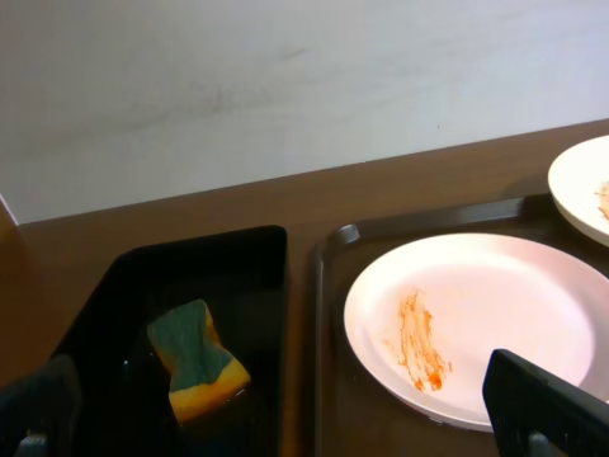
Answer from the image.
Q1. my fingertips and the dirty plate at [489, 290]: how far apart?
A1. 286 millimeters

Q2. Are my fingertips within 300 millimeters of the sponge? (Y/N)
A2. Y

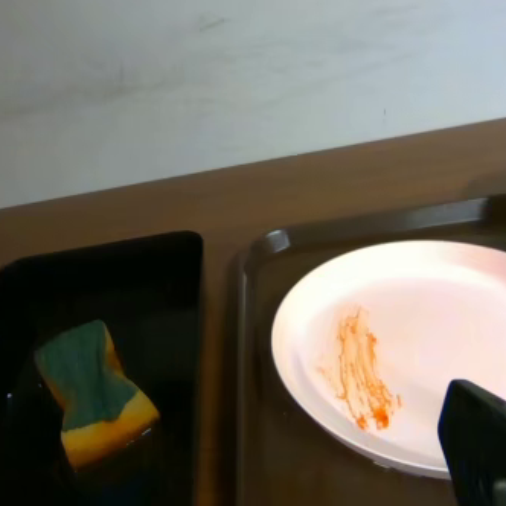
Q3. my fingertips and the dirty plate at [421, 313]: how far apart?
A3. 280 millimeters

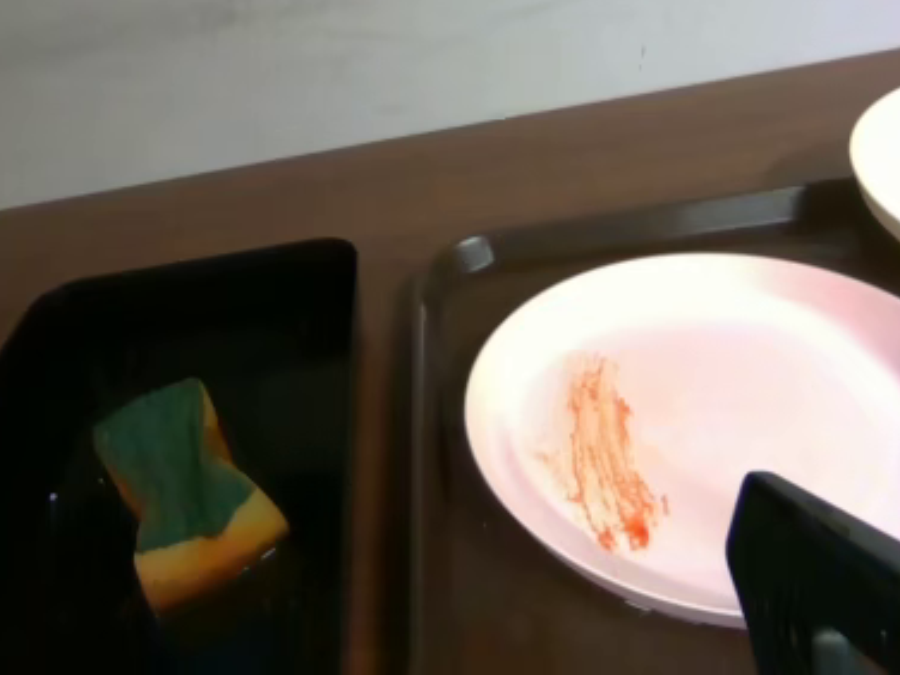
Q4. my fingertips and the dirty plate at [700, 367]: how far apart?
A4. 280 millimeters

